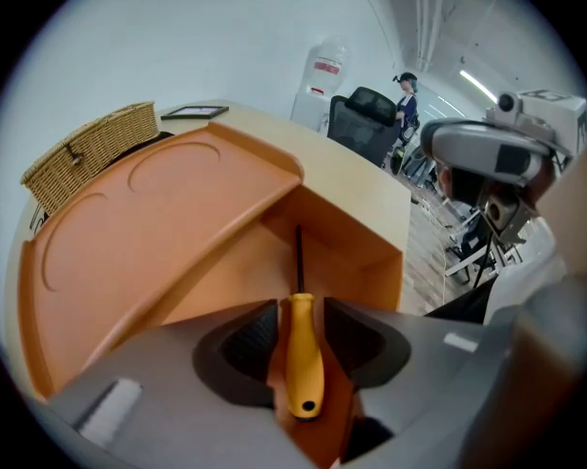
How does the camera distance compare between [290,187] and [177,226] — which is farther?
[290,187]

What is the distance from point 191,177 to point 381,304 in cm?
17.4

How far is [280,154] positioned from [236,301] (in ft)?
0.417

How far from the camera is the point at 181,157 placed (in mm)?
100

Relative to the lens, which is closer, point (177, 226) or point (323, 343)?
point (177, 226)

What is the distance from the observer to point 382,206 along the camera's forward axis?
0.828 ft

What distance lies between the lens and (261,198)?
0.301 ft

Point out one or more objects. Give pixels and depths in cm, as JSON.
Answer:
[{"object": "screwdriver", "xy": [301, 356], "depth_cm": 7.9}, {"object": "orange box", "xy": [227, 266], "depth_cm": 11.9}]

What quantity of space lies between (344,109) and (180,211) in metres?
1.076

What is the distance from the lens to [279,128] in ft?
1.204

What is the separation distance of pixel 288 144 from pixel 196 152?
0.255 metres

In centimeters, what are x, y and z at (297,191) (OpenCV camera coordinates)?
(0.3, -4.0, 12.7)

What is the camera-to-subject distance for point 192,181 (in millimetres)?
88

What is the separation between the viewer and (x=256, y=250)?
0.444ft

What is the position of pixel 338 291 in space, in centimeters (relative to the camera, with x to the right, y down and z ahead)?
(4.3, 5.5, 13.1)

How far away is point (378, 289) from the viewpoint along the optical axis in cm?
11.2

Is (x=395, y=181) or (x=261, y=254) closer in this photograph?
(x=261, y=254)

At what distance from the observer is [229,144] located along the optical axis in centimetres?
12.4
